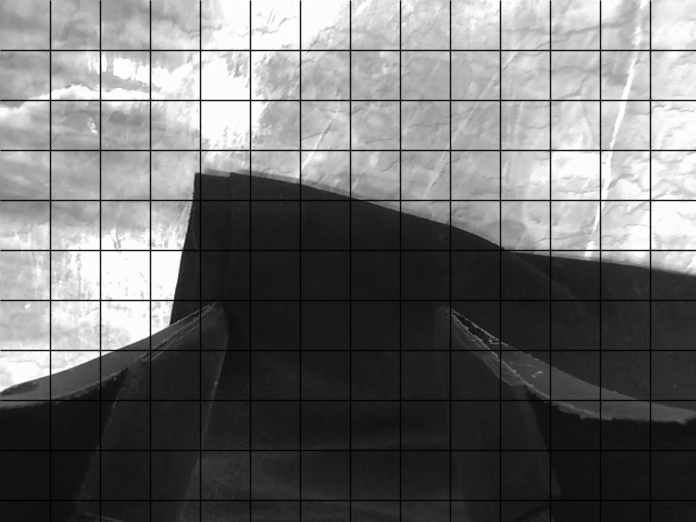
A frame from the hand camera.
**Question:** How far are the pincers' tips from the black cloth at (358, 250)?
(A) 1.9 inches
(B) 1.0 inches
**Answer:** B

